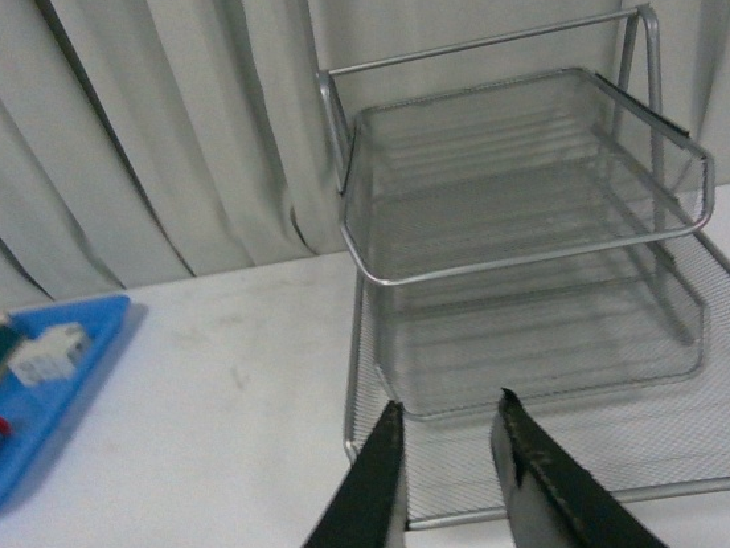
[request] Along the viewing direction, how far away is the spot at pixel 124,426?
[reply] 55.0 cm
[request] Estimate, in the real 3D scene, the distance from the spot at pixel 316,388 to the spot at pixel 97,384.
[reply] 27.9 cm
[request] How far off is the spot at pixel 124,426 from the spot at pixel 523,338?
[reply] 42.0 cm
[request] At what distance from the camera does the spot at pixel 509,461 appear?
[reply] 8.6 cm
